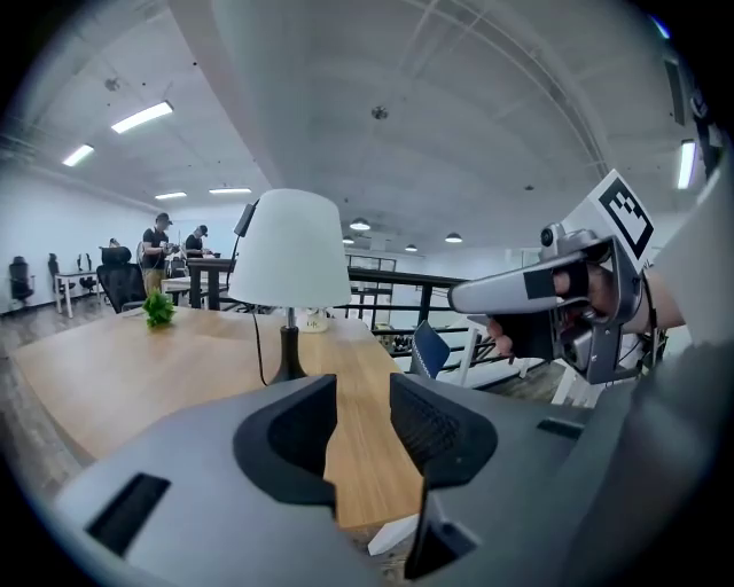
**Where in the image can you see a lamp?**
<289, 249>

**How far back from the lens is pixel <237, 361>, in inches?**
Approximately 15.3 in.

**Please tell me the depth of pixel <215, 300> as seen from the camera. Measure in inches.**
Approximately 35.5 in.

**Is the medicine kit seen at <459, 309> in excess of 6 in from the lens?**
I can't tell, because I don't see any medicine kit.

